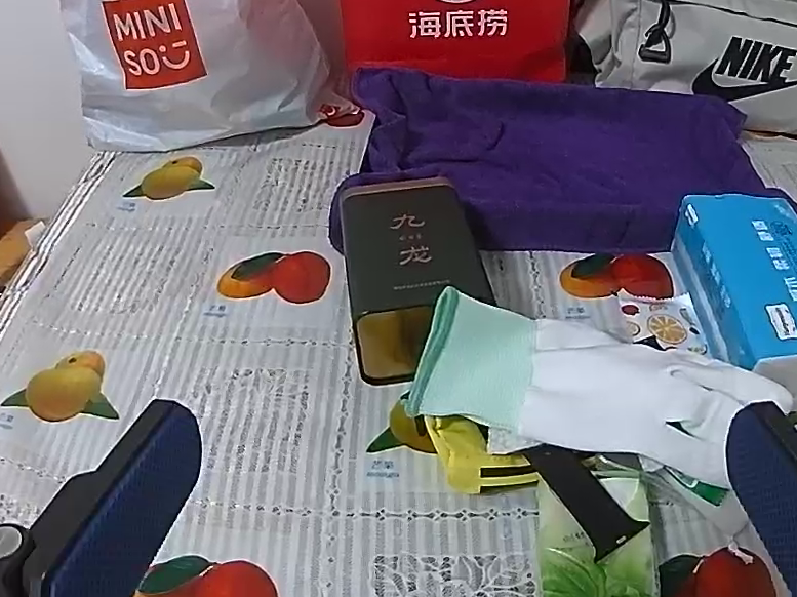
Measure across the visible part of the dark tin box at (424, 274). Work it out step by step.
Real span ≈ 7.9 cm
Opposite edges: (347, 289), (482, 263)
Span in the image = √((482 - 347)² + (289 - 263)²) = 137 px
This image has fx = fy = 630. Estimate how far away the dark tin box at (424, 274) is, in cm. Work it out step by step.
Distance from the camera = focal length × real span / span in the image = 630 × 7.9 / 137 = 36.3 cm
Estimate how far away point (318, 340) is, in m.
0.40
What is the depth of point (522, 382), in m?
0.32
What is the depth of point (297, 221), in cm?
49.4
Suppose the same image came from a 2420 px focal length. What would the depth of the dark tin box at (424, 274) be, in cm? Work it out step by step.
Distance from the camera = focal length × real span / span in the image = 2420 × 7.9 / 137 = 139.5 cm
